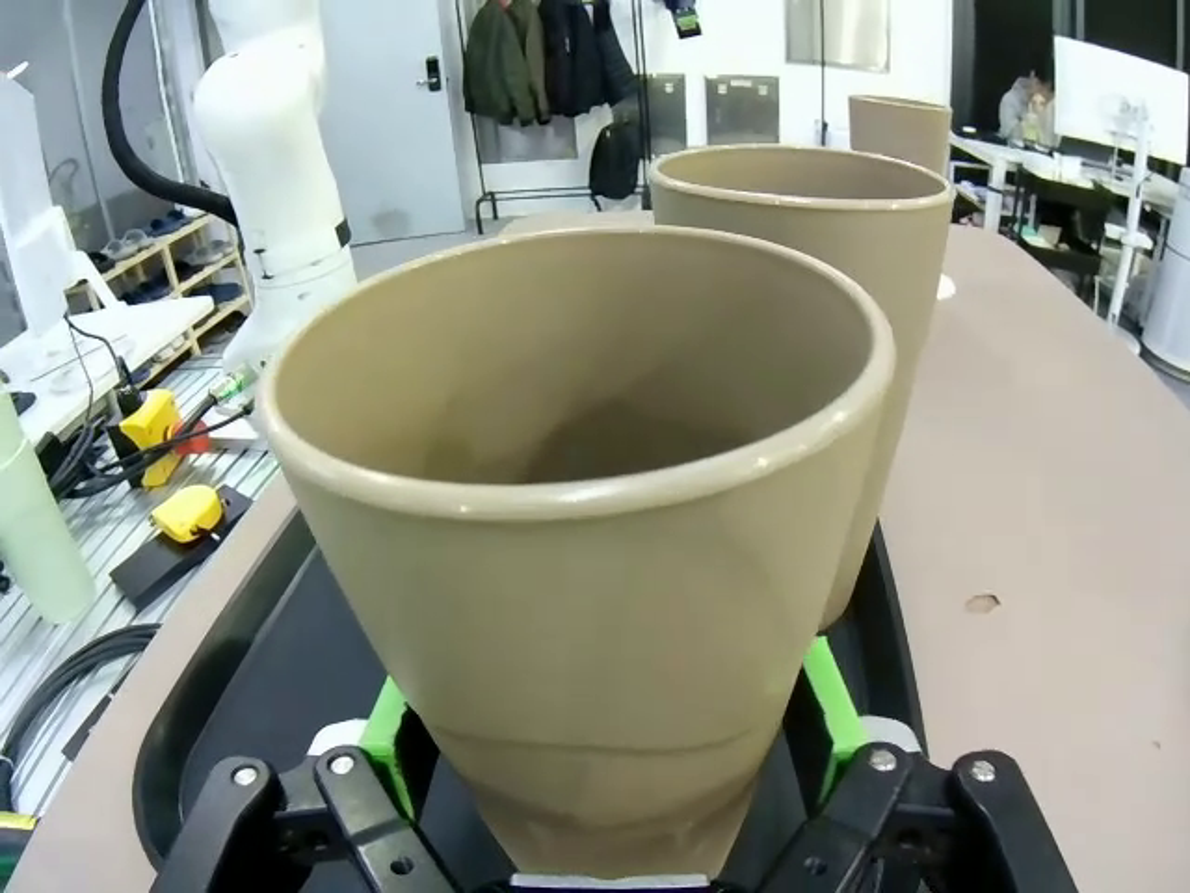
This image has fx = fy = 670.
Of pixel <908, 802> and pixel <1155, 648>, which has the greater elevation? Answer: Pixel <908, 802>.
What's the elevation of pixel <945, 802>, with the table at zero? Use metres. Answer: 0.10m.
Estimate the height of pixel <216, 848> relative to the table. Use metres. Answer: 0.11m.
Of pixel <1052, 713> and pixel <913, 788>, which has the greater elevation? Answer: Pixel <913, 788>.
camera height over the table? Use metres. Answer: 0.19m.
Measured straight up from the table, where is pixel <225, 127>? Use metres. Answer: 0.18m.
